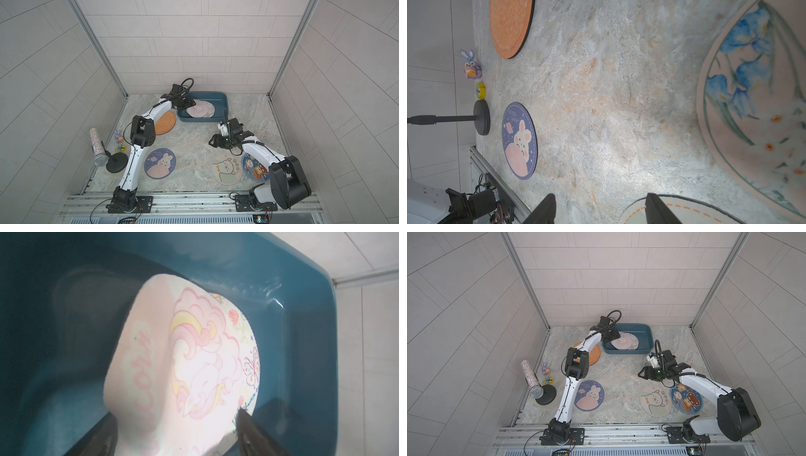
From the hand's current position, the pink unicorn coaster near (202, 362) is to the right.
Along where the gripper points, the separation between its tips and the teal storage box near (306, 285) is 14.4 cm.
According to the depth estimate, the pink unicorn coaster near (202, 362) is 14.9 cm from the camera.
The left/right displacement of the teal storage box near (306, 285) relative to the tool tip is 17.4 cm to the right.
